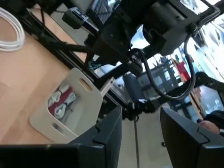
> Length of the straight line joining the tray at 76,89 and point 81,97? A rough figure will do.
4 cm
> Where along the depth axis is point 81,97, counting from the camera? A rough figure will do.
52 cm
> From where this photo was taken, how far away is point 66,105? A rough figure will do.
45 cm
> How far does the camera sit from the tray at 76,89? A rough figure will do.
50 cm
> What distance separates point 198,148 from the camera? A rough figure will do.
6 cm
> ok so point 124,115 and point 46,39, which one is further away from the camera in this shot
Point 124,115
> What is the distance between the camera and point 173,138? A rough figure will do.
8 cm
